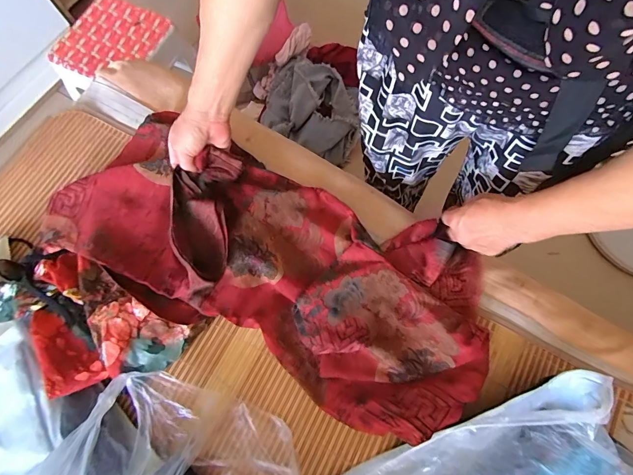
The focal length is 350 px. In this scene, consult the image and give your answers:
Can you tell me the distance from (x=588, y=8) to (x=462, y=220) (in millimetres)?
291

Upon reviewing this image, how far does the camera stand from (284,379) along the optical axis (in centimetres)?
45.2

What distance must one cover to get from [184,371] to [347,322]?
218mm

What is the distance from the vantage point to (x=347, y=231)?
49.5cm

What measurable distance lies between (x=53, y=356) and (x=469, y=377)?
1.620ft

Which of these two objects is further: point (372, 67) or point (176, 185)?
point (176, 185)

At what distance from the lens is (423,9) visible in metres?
0.20

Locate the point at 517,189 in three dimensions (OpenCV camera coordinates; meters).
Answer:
(0.257, -0.062, 0.439)

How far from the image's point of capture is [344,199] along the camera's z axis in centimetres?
53.8

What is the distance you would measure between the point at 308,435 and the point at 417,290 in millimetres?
224

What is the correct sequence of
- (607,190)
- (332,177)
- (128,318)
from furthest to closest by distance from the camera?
(332,177) > (128,318) > (607,190)

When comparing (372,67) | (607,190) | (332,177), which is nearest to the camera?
(607,190)

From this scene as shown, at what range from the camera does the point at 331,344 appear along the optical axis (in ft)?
1.42

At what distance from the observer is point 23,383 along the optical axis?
0.43 m

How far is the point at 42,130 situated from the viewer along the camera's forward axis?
57.2 cm

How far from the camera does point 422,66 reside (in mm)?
218

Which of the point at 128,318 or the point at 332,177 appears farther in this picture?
the point at 332,177

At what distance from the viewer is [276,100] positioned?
1.05m

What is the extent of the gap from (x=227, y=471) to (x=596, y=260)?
43.89 inches

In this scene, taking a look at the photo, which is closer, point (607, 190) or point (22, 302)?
point (607, 190)

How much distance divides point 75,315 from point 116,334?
2.54 inches

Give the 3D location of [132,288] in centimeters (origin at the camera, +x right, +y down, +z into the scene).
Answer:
(-23.3, 6.5, 46.0)

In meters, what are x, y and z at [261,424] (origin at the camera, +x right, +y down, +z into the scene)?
(-0.066, 0.227, 0.439)
